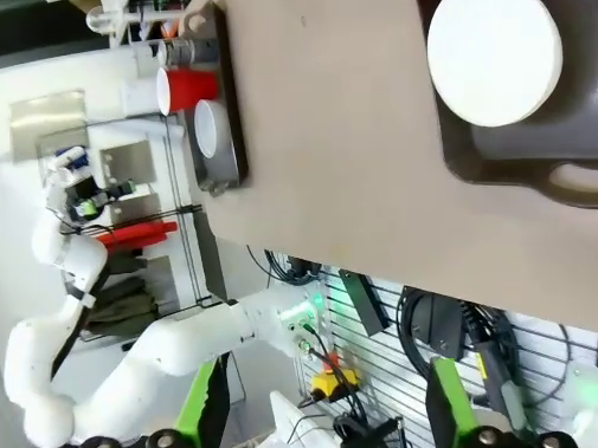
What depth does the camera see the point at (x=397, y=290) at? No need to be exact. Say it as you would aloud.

Seventy-three centimetres

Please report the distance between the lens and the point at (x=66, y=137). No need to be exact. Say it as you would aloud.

Four hundred thirty-seven centimetres

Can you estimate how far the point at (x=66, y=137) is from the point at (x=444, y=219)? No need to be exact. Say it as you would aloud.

Four hundred ninety-four centimetres

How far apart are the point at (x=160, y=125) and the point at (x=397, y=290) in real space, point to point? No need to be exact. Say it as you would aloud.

Four hundred sixty-three centimetres

